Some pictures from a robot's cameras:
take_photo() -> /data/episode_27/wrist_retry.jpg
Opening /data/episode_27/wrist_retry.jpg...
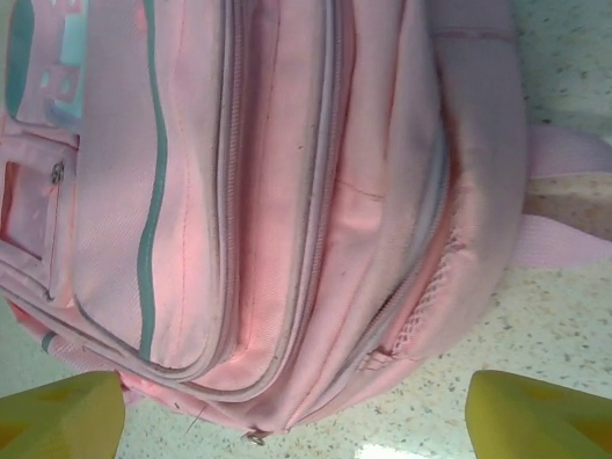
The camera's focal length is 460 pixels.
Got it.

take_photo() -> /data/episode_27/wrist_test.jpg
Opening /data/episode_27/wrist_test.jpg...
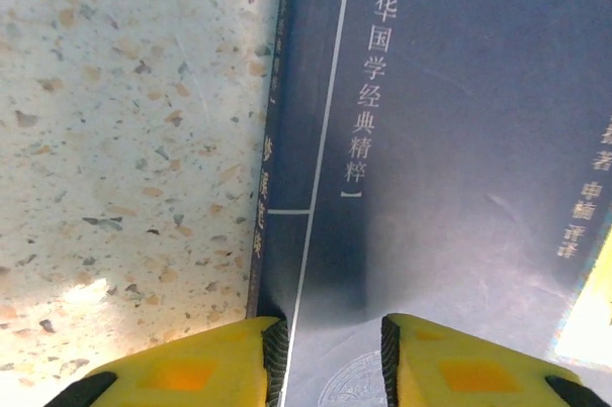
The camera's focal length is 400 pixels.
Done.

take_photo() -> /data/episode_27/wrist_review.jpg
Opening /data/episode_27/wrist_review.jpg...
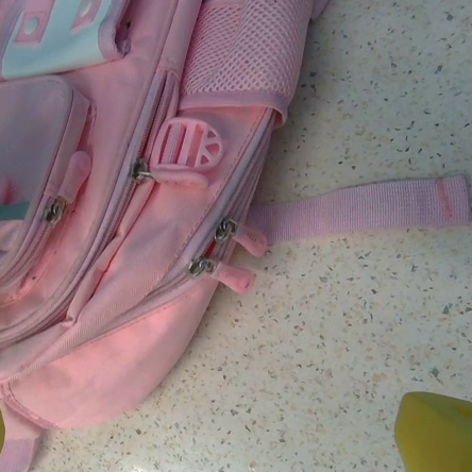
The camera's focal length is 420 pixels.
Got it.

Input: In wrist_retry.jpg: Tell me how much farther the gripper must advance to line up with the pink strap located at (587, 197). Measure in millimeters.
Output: 112 mm
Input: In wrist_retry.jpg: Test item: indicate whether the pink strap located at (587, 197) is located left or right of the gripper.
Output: Right
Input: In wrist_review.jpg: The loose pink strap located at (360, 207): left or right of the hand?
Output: Right
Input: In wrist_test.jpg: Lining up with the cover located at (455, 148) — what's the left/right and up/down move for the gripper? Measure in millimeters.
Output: Right by 27 mm / up by 42 mm
